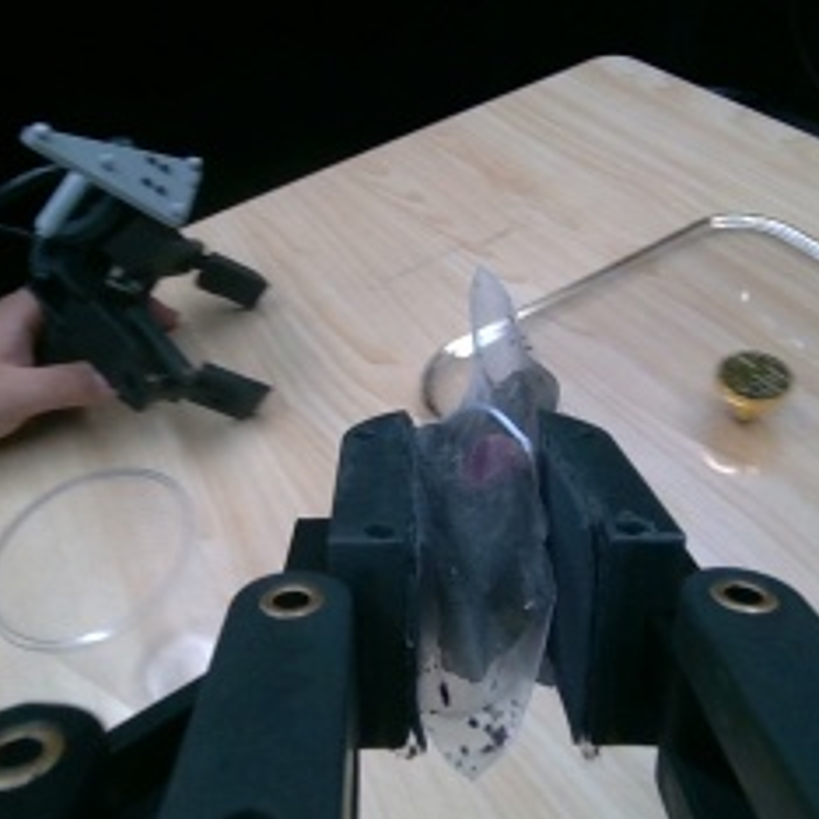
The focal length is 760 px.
check: width of the gold knob < 6.3 centimeters?
A. Yes
B. No
A
Give the depth of the gold knob relative to the camera.
A. 34 centimeters
B. 19 centimeters
A
